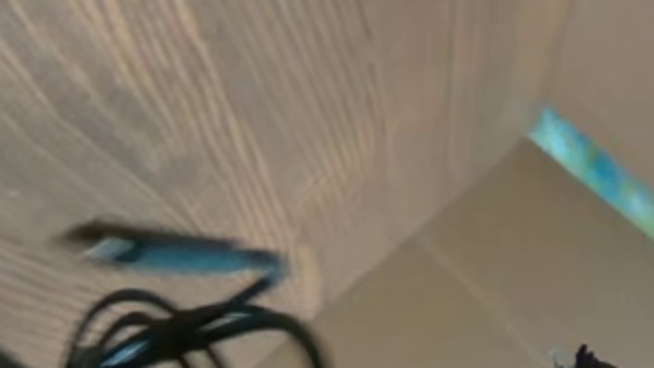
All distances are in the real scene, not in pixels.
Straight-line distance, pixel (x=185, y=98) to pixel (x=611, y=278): 0.687 metres.
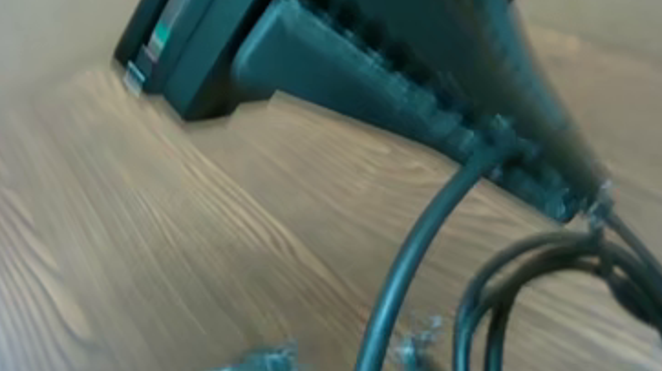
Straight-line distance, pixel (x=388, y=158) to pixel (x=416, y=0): 0.415 metres.
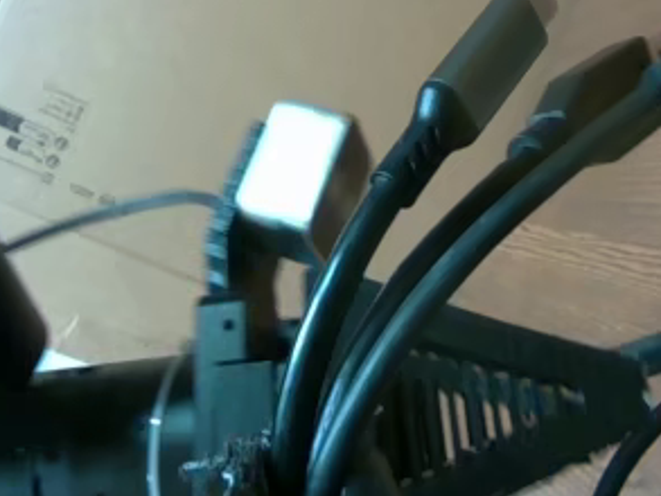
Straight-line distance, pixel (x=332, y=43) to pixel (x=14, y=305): 0.819 metres.
